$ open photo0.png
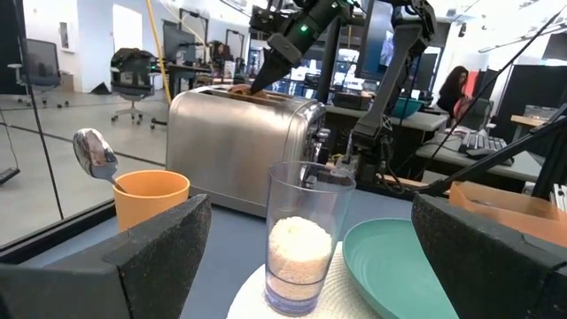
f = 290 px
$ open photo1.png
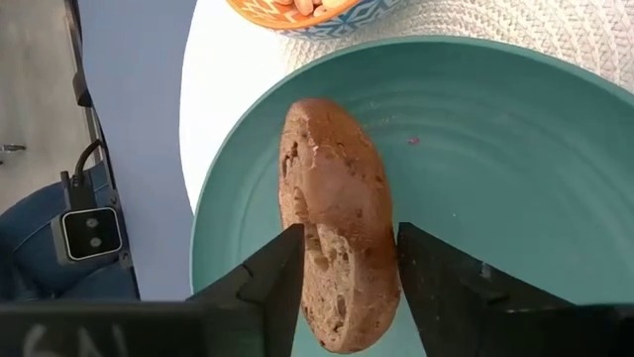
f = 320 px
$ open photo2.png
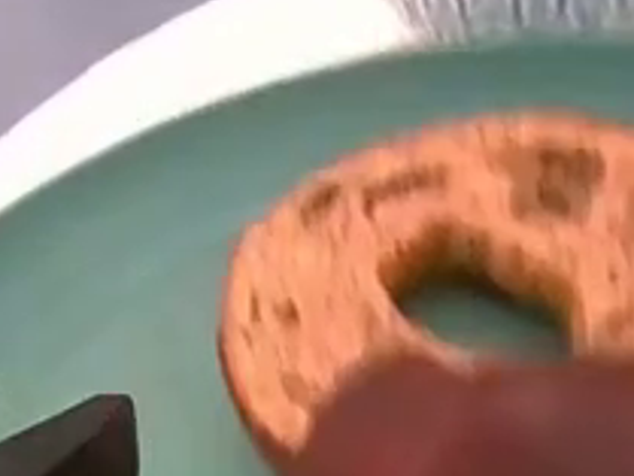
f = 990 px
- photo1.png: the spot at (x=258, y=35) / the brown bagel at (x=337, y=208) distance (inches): 6.1
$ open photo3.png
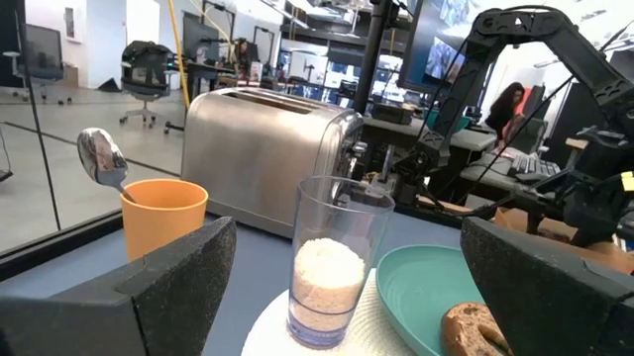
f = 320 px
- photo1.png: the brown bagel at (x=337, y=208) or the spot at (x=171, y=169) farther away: spot at (x=171, y=169)
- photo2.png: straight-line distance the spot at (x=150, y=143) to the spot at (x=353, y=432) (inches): 5.7
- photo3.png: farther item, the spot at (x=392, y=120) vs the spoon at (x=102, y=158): spot at (x=392, y=120)
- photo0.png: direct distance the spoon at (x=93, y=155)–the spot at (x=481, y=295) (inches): 12.8
